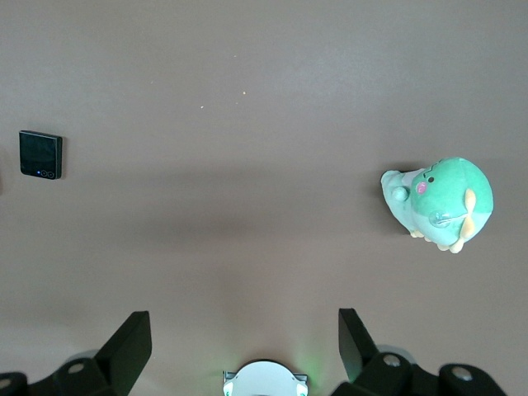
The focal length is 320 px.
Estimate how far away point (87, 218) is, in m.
0.64
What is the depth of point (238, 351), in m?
0.70
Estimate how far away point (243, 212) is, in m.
0.62
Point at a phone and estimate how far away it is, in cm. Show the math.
Position in the image: (41, 154)
Edge pixels: (40, 133), (40, 177)
Size in pixels = 177 - 133 = 44 px
Physical size: about 8.6 cm
Depth = focal length * physical size / size in pixels = 320 * 8.6 / 44 = 62.5 cm
